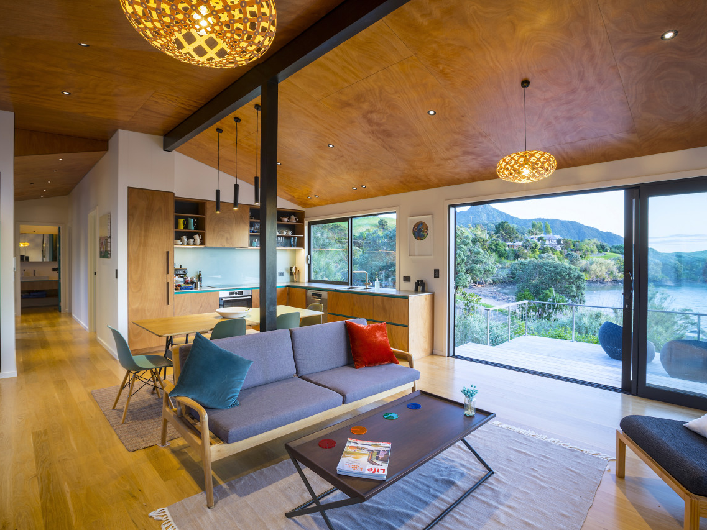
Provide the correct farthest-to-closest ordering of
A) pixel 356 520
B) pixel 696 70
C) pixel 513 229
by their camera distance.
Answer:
pixel 513 229 > pixel 696 70 > pixel 356 520

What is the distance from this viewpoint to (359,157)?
16.1 feet

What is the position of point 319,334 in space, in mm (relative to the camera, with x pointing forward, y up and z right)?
(3311, -624, -307)

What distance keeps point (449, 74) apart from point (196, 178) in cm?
468

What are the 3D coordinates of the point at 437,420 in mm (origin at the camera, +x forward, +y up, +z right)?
(2268, -953, 514)

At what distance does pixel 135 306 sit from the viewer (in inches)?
203

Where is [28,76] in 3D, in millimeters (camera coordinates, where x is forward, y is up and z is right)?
(3445, 1763, -3043)

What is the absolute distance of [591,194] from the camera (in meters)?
4.14

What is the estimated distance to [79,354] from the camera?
5.22 meters

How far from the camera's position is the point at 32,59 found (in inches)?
125

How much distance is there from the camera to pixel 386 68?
3.20 metres

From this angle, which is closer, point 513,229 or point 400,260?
point 513,229

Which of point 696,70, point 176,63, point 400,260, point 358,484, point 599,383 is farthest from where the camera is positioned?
point 400,260

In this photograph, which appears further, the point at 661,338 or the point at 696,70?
the point at 661,338

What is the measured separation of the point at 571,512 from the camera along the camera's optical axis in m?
2.04

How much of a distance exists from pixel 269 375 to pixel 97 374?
109 inches

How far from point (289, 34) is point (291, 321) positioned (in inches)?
104

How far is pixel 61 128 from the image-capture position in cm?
487

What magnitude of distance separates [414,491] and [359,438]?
1.85 feet

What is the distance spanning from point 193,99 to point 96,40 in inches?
49.3

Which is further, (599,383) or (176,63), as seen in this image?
(599,383)

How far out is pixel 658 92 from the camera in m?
2.82

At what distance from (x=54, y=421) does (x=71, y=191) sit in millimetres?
7292
